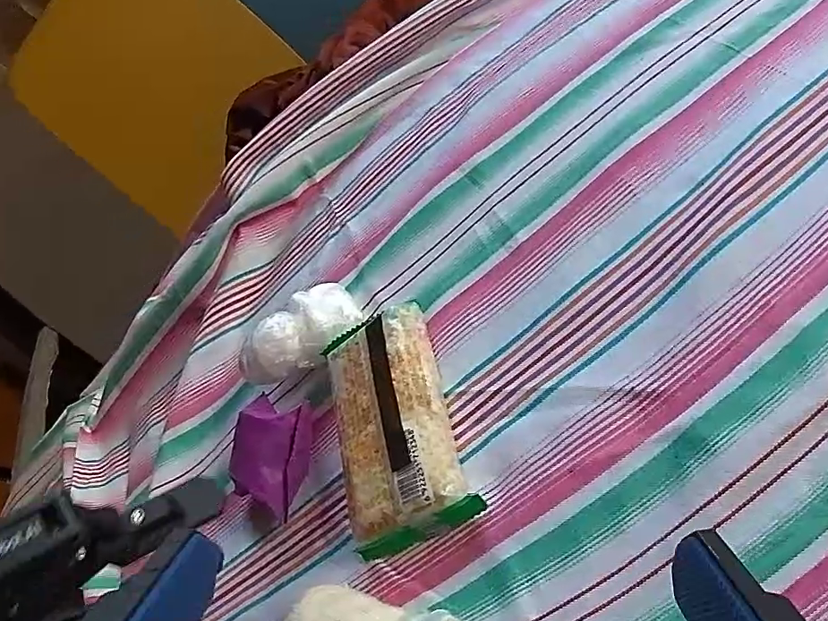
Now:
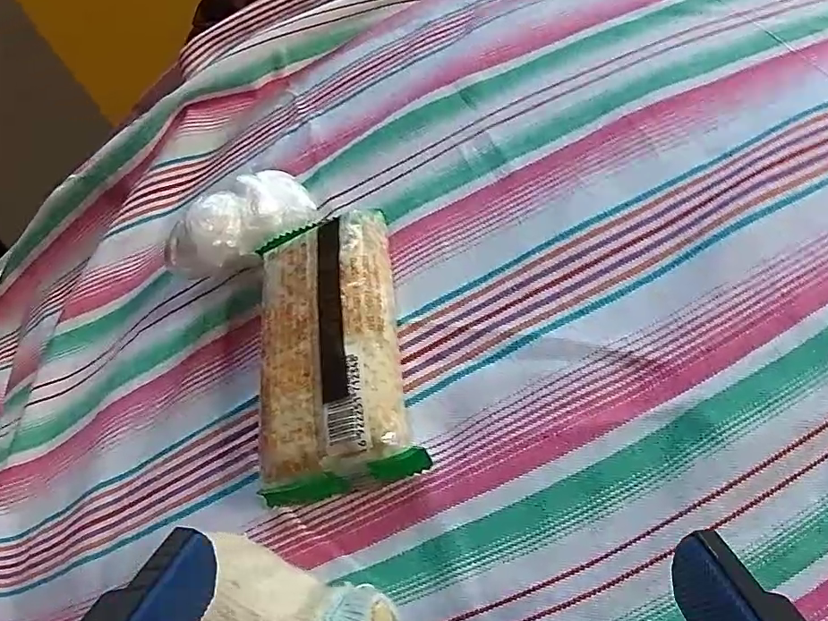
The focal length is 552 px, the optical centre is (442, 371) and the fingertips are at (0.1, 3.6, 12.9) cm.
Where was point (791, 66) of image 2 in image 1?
[750, 74]
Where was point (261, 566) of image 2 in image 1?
[358, 606]
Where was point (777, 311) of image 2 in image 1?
[756, 325]
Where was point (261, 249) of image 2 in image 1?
[324, 351]
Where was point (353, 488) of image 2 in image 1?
[428, 535]
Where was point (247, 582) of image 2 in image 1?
[347, 620]
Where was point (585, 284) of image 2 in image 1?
[591, 335]
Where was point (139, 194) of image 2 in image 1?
[214, 310]
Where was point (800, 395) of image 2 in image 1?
[782, 397]
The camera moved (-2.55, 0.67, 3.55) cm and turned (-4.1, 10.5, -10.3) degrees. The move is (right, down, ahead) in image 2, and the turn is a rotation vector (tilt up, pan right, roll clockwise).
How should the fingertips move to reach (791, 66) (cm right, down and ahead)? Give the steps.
Match in image 1: (750, 74)
Lens distortion: too large to triangulate
Depth by eye: about 17.9 cm
Right of the camera: about 15.4 cm
Down from the camera: about -13.4 cm
From the fingertips = (right, down, depth) - fingertips = (15.4, -13.4, 17.9) - (0.1, 3.6, 12.9) = (15.3, -17.0, 5.0) cm
Would the fingertips close on that exact spot? no
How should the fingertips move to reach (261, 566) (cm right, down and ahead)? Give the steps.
Match in image 1: (358, 606)
Lens distortion: noticeable, but triangulation still works here
With the camera's turn undone = (358, 606) rotated by (4.1, -10.5, 10.3) degrees = (215, 543)
Shift in x = 215 - 261 = -46 px
Pixels from centre = 215 - 442 = -227 px
Depth = (focal length * move right - pixels from centre * move ahead) / shift = (552 * (-2.55) - (-227) * 3.55) / (-46) = (-1407.6 - (-805.85)) / (-46) = -601.75 / (-46) = 13.1 cm
Right of the camera: about -4.7 cm
Down from the camera: about 5.1 cm
From the fingertips = (right, down, depth) - fingertips = (-4.7, 5.1, 13.1) - (0.1, 3.6, 12.9) = (-4.8, 1.5, 0.2) cm
Would the fingertips close on that exact spot? maybe
